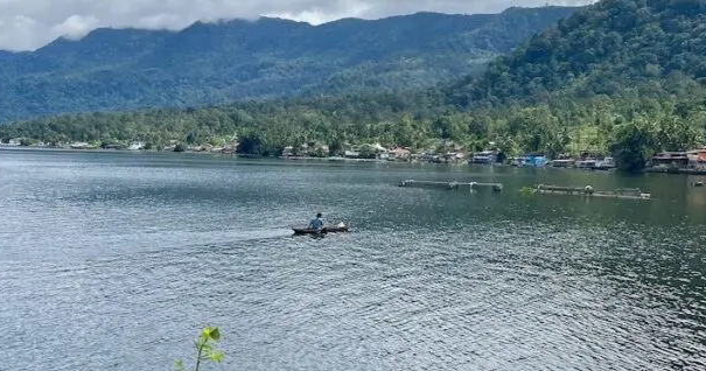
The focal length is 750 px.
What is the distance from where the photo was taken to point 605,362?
93.7ft

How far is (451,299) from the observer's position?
3902 centimetres

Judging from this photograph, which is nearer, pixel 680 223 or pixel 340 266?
pixel 340 266

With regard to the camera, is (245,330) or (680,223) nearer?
(245,330)

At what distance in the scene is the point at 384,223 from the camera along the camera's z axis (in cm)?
7077

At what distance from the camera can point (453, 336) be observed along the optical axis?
105ft

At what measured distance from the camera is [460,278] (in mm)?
44705

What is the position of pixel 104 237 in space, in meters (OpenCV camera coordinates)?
(-19.05, 4.00, 57.47)

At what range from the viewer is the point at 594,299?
3926 cm

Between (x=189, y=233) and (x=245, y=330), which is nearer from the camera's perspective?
(x=245, y=330)

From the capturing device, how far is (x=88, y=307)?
117ft

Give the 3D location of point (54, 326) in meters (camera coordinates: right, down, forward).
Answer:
(-12.90, 6.08, 32.32)

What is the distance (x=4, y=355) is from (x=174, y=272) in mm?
16997

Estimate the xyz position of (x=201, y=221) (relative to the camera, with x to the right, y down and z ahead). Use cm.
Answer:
(-1381, 326, 6840)

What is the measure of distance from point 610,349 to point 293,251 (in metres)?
27.5

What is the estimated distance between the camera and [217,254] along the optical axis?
168 feet

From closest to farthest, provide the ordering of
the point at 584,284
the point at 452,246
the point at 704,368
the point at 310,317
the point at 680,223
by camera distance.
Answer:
the point at 704,368 < the point at 310,317 < the point at 584,284 < the point at 452,246 < the point at 680,223

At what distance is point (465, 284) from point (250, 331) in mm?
15255

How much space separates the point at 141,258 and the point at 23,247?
9.86 metres

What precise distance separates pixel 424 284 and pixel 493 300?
508 centimetres

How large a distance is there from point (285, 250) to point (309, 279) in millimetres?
10459

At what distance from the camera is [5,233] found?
193ft

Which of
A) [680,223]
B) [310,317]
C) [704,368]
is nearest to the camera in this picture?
[704,368]
